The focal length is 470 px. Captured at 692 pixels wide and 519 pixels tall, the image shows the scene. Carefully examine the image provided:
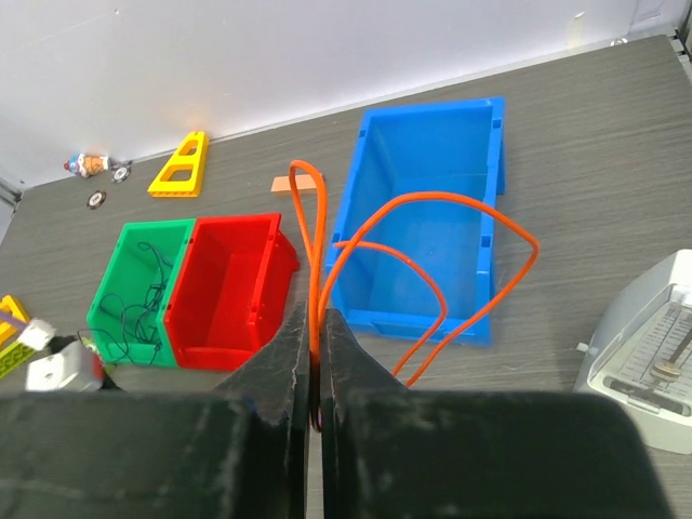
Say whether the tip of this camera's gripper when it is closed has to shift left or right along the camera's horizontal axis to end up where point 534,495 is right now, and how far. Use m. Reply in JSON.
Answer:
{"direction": "right", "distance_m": 0.022}

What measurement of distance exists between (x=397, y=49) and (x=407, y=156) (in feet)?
0.607

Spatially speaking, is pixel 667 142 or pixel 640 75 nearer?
pixel 667 142

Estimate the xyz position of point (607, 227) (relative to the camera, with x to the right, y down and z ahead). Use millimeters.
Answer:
(272, -33, 498)

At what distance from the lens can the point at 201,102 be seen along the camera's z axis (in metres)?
0.731

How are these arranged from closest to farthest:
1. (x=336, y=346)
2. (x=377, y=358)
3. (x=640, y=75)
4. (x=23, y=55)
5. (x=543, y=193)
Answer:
(x=336, y=346) < (x=377, y=358) < (x=543, y=193) < (x=640, y=75) < (x=23, y=55)

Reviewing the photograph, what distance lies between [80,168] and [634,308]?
34.06 inches

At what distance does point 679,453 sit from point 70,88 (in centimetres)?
88.4

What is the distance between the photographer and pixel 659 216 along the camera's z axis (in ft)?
1.594

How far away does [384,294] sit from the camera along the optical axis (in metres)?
0.537

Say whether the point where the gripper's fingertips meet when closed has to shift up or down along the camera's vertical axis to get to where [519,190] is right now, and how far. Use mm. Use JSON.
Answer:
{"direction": "up", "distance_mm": 97}

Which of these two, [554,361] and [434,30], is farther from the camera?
[434,30]

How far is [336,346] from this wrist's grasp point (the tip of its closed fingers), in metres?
0.047

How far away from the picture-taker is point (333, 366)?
92mm

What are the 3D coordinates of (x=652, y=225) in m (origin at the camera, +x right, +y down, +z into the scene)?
(0.310, -0.035, 0.484)

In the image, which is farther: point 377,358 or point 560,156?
point 560,156

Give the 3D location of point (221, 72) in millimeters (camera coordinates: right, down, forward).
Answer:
(-186, -277, 686)

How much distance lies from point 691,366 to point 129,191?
0.789 metres

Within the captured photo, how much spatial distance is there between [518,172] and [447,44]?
0.709 feet

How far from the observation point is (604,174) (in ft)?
1.728

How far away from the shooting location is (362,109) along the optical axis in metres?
0.700

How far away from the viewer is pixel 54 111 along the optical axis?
0.754m

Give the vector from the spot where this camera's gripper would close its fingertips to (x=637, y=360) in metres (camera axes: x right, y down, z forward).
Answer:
(0.211, 0.053, 0.181)

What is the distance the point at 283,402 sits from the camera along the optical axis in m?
0.070

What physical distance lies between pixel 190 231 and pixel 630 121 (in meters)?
0.538

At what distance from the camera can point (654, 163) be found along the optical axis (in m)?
0.515

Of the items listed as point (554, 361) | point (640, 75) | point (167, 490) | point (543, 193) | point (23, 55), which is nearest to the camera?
point (167, 490)
